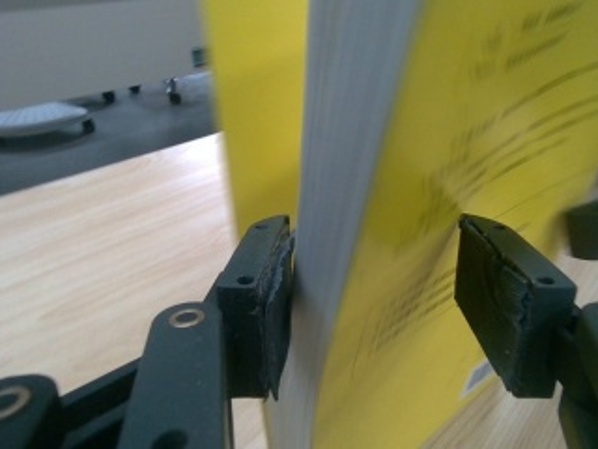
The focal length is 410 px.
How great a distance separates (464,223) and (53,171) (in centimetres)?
176.8

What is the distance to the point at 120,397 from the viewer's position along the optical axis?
6.5 centimetres

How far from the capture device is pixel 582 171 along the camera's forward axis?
142mm

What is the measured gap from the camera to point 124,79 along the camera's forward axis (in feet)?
4.564

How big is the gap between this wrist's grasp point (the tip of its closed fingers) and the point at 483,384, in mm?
170

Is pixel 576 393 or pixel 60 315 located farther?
pixel 60 315

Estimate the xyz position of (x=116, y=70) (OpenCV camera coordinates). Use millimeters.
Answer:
(-591, -503, 1362)

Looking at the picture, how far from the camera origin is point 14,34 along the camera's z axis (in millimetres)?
1166

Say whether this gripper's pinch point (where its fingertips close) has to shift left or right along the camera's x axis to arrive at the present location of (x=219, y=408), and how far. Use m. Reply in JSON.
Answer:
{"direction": "left", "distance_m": 0.029}

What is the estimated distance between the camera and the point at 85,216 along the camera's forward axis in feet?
1.233

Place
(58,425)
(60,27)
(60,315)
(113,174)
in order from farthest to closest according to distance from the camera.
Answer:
(60,27) > (113,174) > (60,315) > (58,425)

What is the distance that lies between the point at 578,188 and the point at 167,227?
12.11 inches

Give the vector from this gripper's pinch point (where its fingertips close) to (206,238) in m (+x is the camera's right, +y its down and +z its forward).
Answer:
(-0.097, 0.005, 0.236)

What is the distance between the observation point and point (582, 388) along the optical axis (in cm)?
6.2

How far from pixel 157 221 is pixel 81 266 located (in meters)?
0.070

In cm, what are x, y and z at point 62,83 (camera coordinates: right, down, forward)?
(-72.3, -43.5, 129.6)

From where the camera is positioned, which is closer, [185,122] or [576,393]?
[576,393]

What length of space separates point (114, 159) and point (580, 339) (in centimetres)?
176.4

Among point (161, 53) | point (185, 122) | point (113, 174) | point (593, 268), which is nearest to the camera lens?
point (593, 268)

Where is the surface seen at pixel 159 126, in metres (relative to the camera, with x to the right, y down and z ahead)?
(-0.622, -0.442, 1.871)

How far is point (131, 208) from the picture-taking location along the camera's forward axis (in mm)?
383

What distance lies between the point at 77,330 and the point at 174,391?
0.262 m

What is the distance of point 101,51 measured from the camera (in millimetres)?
1307

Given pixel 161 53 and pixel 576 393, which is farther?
pixel 161 53

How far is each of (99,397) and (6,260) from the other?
33.2 centimetres

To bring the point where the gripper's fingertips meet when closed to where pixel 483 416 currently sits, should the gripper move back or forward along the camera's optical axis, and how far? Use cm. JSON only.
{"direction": "forward", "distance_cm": 11.1}

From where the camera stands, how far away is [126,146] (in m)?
1.712
